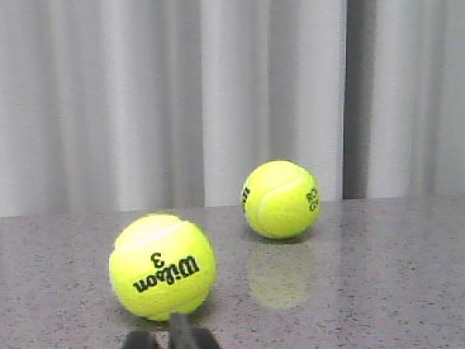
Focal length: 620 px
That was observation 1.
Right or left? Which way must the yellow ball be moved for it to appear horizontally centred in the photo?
Right.
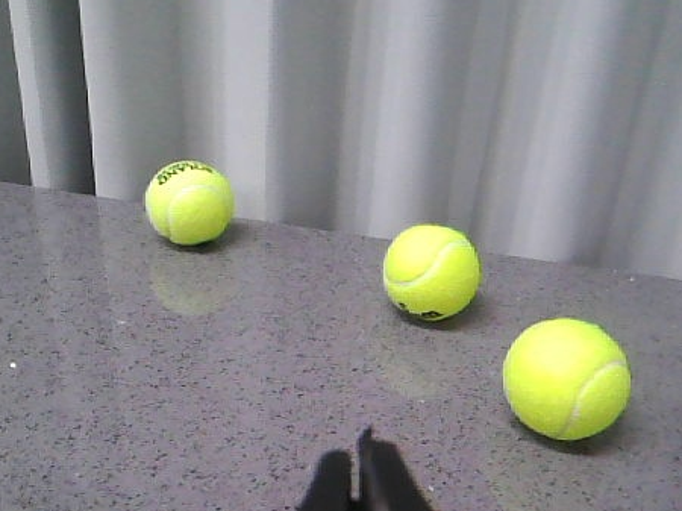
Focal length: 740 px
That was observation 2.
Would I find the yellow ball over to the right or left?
Right.
